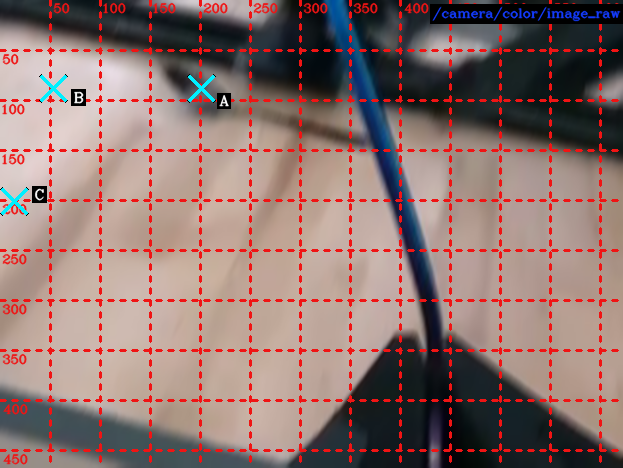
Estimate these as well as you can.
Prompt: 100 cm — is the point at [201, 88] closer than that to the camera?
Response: Yes

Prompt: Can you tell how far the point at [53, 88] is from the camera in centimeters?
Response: 60.2 cm

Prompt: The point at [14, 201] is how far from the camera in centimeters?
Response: 48.8 cm

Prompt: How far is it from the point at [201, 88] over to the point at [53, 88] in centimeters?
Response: 13.5 cm

